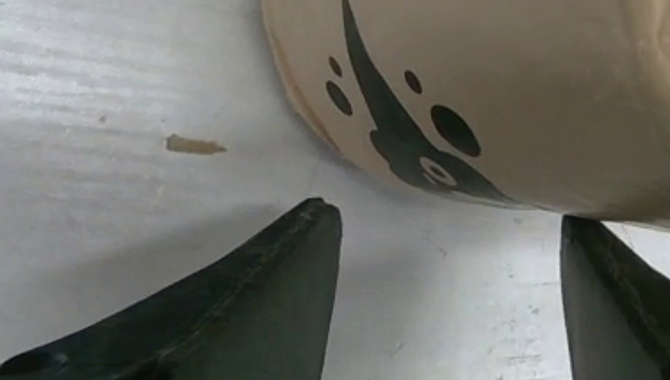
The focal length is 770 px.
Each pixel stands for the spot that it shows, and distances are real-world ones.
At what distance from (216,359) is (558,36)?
51 millimetres

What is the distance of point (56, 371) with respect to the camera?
76 mm

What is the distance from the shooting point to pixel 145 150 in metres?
0.170

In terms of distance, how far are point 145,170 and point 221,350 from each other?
0.089 m

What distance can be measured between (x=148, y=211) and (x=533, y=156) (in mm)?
94

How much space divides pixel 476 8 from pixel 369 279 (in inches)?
4.12

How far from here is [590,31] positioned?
79 millimetres

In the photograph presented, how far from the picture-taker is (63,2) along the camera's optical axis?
16.3 cm

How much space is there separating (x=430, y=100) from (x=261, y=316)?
4.0 centimetres

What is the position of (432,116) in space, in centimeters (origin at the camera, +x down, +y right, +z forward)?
(-1.1, 1.5, 11.8)

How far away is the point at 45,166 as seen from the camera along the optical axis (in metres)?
0.163

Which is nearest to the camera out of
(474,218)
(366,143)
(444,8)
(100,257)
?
(444,8)

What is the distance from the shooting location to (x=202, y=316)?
0.093m

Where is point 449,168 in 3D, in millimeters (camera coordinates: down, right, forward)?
(-4, 19, 126)

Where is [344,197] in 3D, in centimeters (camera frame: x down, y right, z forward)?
(0.1, 0.3, 18.8)

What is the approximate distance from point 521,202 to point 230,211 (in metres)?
0.076

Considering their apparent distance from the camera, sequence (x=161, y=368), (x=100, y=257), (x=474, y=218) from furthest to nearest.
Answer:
(x=474, y=218), (x=100, y=257), (x=161, y=368)

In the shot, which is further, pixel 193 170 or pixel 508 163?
pixel 193 170

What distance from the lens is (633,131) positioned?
0.267 feet

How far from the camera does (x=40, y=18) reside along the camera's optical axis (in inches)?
6.37

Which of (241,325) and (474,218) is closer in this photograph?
(241,325)

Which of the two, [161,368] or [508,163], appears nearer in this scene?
[161,368]

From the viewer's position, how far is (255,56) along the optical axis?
179 mm
